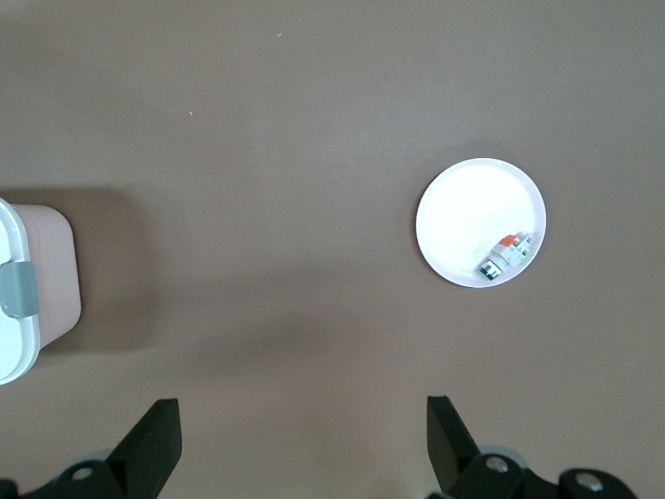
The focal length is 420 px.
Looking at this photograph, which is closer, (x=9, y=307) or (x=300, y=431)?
(x=9, y=307)

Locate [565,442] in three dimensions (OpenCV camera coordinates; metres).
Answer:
(0.369, 0.305, 0.654)

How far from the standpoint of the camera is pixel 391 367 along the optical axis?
0.644 metres

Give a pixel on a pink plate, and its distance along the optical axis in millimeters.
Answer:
(470,208), 606 millimeters

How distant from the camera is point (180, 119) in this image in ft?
1.982

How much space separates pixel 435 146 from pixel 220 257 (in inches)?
13.98

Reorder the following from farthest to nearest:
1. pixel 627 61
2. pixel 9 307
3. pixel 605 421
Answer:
pixel 605 421 > pixel 627 61 > pixel 9 307

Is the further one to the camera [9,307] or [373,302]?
[373,302]

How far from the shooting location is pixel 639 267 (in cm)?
61.6

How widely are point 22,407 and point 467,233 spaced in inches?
29.69

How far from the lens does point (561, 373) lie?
25.20 inches

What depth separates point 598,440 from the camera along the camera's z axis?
653mm

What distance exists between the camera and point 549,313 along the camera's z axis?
2.060 ft

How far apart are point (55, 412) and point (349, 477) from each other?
19.14 inches

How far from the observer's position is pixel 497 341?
63.5 cm

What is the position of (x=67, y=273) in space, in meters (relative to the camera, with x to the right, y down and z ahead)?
(-0.381, 0.034, 0.597)

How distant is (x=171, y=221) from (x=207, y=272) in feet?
0.303

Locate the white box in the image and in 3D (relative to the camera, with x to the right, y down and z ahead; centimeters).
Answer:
[2, 289], at (-37.6, 4.6, 47.2)

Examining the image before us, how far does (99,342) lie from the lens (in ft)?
2.136
